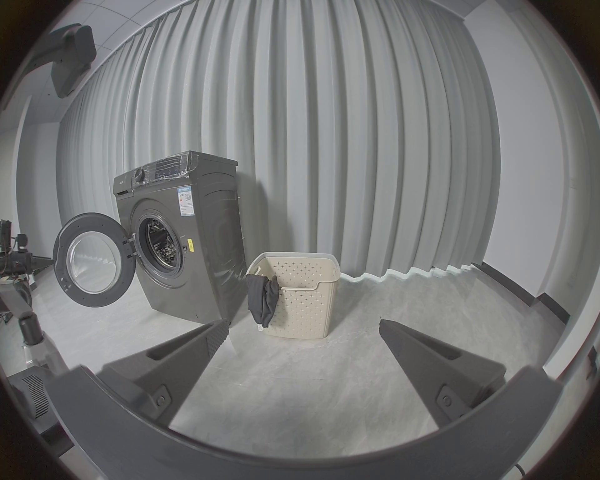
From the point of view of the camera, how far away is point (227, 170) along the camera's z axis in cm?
74.2

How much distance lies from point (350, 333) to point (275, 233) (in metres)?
0.772

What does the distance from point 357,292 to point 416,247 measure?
2.000ft

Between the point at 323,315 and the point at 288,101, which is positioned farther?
the point at 288,101

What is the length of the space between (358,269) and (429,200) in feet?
2.443

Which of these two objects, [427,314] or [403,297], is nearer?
[427,314]

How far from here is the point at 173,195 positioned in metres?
0.518

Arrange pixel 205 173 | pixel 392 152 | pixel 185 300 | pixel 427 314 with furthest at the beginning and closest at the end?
pixel 392 152, pixel 427 314, pixel 185 300, pixel 205 173

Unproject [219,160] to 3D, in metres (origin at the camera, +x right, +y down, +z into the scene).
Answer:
(-0.379, -0.373, 0.666)

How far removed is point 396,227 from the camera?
1090 mm

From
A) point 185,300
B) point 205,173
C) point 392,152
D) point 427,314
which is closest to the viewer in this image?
point 205,173

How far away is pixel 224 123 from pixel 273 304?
1179 millimetres

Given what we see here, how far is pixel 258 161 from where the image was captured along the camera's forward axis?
3.257 ft

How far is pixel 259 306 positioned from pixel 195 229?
1.269 ft

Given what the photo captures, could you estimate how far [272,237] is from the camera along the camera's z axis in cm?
110.7

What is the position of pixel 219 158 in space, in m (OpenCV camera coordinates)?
(-0.378, -0.381, 0.662)

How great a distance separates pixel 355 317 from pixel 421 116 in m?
1.366

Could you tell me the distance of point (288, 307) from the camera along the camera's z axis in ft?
2.126

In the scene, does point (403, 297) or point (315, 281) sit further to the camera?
point (403, 297)

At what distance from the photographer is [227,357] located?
1.949ft

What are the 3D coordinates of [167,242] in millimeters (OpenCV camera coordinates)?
(-903, 16, 911)

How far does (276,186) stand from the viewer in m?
1.024

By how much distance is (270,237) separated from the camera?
1.101 metres
